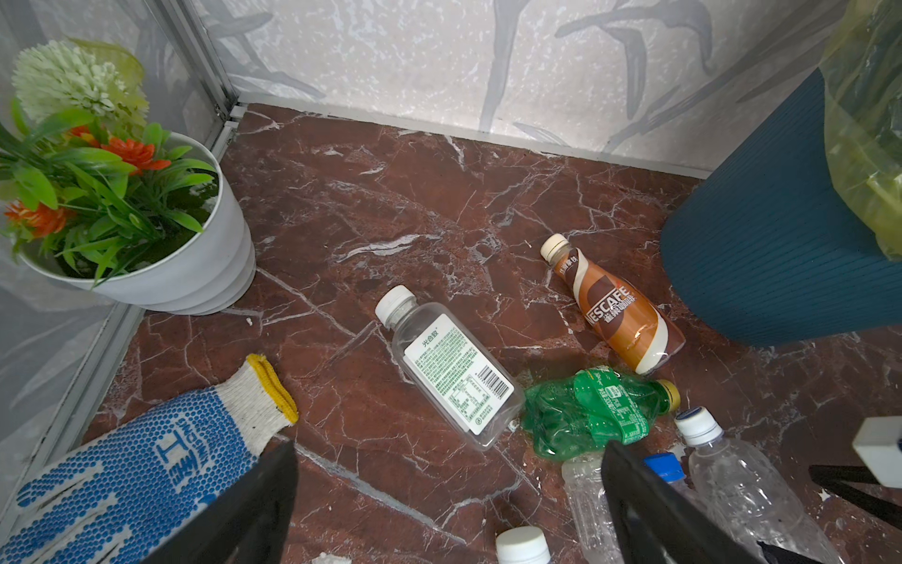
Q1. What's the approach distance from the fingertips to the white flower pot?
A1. The gripper's remaining advance to be level with the white flower pot is 15.9 centimetres.

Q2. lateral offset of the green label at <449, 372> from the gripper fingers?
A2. The horizontal offset in the image from the tool tip to the green label at <449, 372> is 0.3 centimetres right.

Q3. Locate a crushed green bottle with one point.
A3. <595, 410>

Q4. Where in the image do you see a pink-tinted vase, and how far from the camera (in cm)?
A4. I don't see the pink-tinted vase anywhere in the frame.

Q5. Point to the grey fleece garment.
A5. The camera can't see the grey fleece garment from here.

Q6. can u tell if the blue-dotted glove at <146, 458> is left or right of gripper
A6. Relative to the end effector, the blue-dotted glove at <146, 458> falls on the left.

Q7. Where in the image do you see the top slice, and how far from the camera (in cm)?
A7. I don't see the top slice anywhere in the frame.

